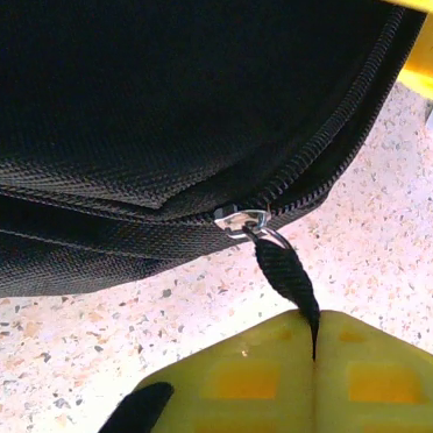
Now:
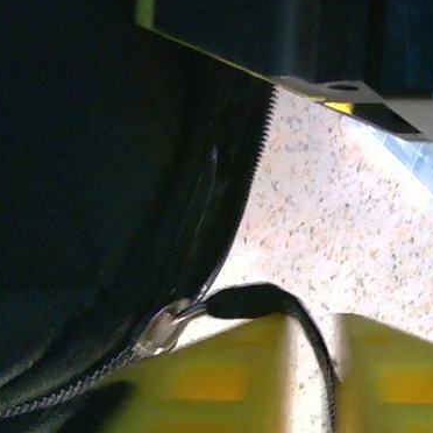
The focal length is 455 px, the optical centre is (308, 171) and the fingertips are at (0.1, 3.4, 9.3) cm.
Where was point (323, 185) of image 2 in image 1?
[410, 180]
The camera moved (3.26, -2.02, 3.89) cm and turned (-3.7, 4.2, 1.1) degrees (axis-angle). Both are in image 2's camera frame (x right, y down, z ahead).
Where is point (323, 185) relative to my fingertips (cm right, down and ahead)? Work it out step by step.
Same point in image 1: (410, 180)
Lens distortion: small
Without the rotation = (410, 180) rotated by (3.7, -4.2, -1.1) degrees = (375, 149)
Disparity in x = 375 − 323 = 52 px
Pixels from centre = 375 − 308 = 67 px
Depth = (focal length × move right − pixels from centre × move ahead) / disparity = (455 × 3.26 − 67 × 3.89) / 52 = (1483.3 − 260.63) / 52 = 1222.67 / 52 = 23.5 cm
Right of the camera = (x − centre x) × depth / focal length = (323 − 308) × 23.5 / 455 = 0.8 cm
Down from the camera = (y − centre y) × depth / focal length = (185 − 171) × 23.5 / 455 = 0.7 cm
Offset = (right, down, depth) − fingertips = (0.8, 0.7, 23.5) − (0.1, 3.4, 9.3) = (0.7, -2.7, 14.2) cm
Between the fingers? no
